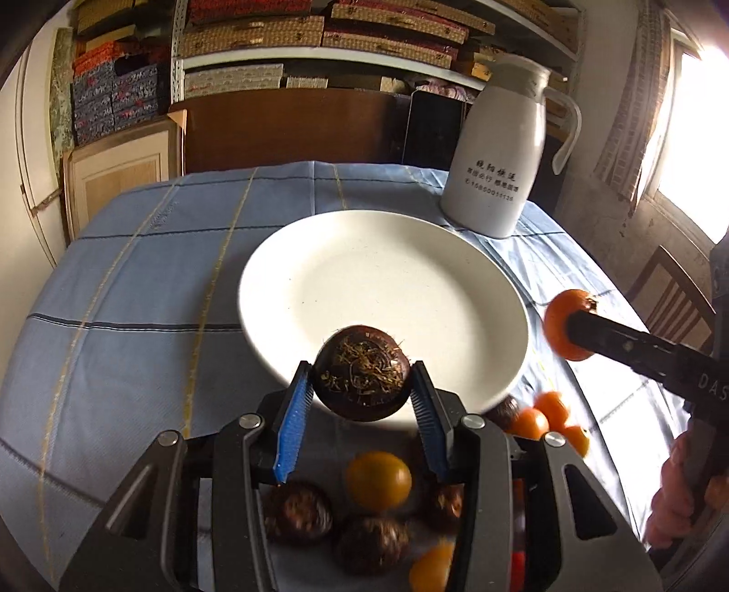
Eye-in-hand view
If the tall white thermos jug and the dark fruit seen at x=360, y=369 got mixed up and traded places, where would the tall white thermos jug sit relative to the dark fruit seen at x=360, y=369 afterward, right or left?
left
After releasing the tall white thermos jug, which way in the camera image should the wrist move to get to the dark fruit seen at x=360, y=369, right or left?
left
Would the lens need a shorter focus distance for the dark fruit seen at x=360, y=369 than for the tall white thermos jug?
yes
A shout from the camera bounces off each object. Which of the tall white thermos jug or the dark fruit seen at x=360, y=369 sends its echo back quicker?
the dark fruit
